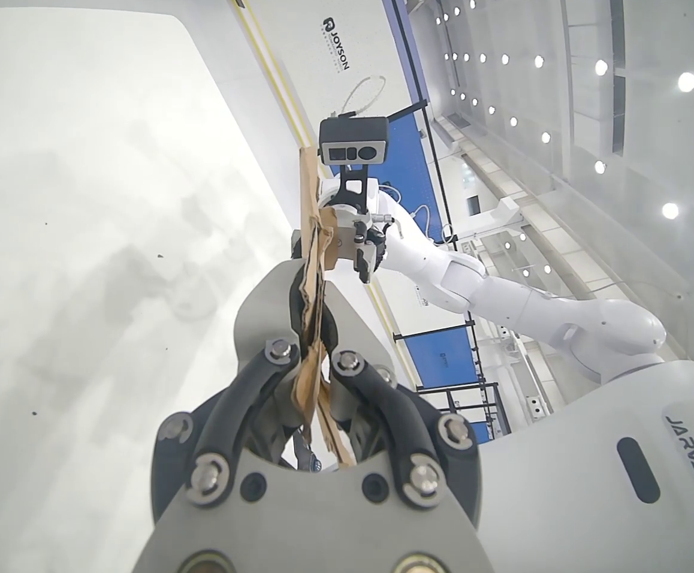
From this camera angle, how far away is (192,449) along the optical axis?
0.065m

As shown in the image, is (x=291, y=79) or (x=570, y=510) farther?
(x=291, y=79)

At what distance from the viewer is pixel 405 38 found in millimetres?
2230

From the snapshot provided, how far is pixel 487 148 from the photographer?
642.4cm

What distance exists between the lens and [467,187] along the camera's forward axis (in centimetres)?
635.8

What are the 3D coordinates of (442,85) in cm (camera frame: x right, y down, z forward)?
(212.2, -444.3, 636.5)

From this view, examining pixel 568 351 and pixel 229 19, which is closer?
pixel 568 351

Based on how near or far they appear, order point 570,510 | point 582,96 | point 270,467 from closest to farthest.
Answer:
point 270,467 < point 570,510 < point 582,96

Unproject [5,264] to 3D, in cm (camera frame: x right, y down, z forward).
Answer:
(-24.5, -1.6, 16.8)

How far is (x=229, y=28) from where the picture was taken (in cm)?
188.8

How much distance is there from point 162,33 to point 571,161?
6.242 meters

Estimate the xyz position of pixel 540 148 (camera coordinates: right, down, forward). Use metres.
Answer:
(3.544, -2.522, 5.384)

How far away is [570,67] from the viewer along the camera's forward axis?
4.128m

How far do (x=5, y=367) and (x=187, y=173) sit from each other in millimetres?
307

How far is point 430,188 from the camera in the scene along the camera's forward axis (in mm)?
2985

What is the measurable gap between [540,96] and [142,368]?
6624mm

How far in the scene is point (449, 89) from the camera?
641.6 centimetres

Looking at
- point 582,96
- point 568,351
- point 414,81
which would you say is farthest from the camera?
point 582,96

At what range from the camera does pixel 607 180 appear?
4340 mm

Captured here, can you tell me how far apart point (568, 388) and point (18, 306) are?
5.975 meters

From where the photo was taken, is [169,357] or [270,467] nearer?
[270,467]

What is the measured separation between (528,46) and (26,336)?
6.769 meters

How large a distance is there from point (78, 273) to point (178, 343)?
120 millimetres
